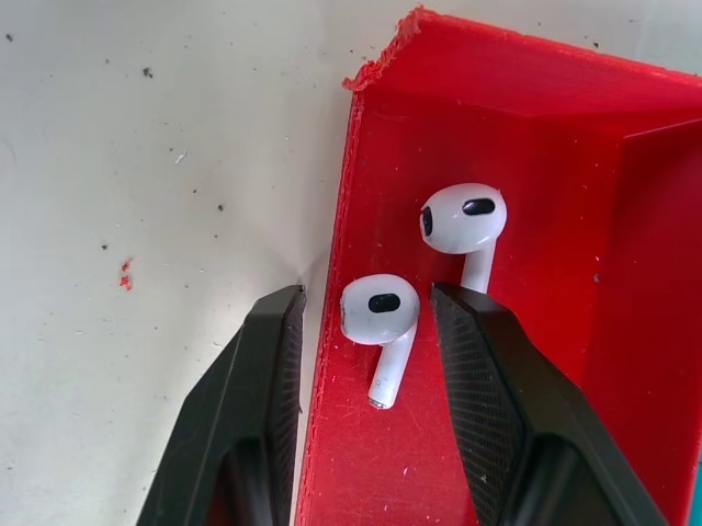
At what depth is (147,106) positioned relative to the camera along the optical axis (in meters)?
0.104

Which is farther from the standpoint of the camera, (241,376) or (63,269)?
(63,269)

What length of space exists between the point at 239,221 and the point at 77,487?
3.30 inches

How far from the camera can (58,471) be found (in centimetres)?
11.4

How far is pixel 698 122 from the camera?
0.312 feet

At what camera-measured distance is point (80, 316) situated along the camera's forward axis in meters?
0.109

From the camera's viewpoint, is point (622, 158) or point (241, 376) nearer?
point (241, 376)

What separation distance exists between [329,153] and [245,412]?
69mm

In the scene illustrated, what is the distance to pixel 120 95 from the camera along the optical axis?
10.3 centimetres

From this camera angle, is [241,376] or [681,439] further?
[681,439]

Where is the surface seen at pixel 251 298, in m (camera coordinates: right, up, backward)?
(-0.024, -0.009, -0.112)

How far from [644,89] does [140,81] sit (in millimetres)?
109

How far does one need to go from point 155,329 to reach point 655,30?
6.22 inches

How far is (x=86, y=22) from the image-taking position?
0.100m

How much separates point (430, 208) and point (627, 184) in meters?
0.057

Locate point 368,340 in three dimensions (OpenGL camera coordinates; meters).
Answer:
(0.005, -0.018, -0.099)

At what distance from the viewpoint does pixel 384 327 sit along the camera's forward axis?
0.097 meters

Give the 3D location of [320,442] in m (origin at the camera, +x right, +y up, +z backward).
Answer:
(-0.006, -0.048, -0.115)

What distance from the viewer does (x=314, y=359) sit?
0.113 metres

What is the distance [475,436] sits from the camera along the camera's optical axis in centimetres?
7.4
